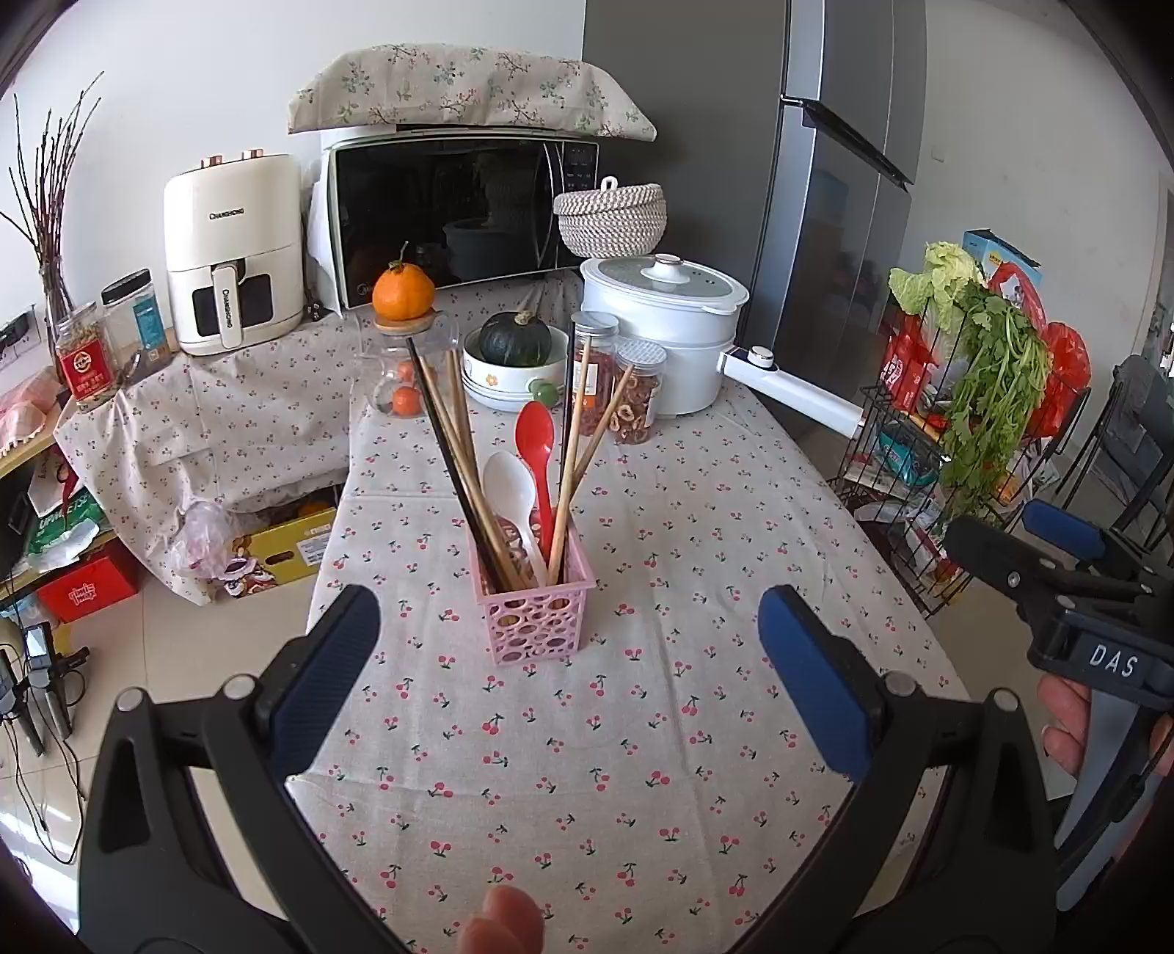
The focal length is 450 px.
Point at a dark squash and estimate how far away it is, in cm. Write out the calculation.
Position in the image: (514, 360)
Edge pixels: (475, 339), (552, 339)
Size in the image = 552 - 475 = 77 px
Physical size ≈ 10.2 cm
Distance = focal length × physical size / size in the image = 450 × 10.2 / 77 = 59.6 cm
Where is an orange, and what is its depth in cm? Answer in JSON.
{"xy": [403, 293], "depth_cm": 49.0}
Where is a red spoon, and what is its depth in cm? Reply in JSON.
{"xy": [540, 459], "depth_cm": 30.6}
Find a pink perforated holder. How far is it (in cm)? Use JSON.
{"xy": [540, 613], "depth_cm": 29.5}
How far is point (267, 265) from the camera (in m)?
0.499
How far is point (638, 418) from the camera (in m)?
0.540
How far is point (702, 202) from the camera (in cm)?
71.5
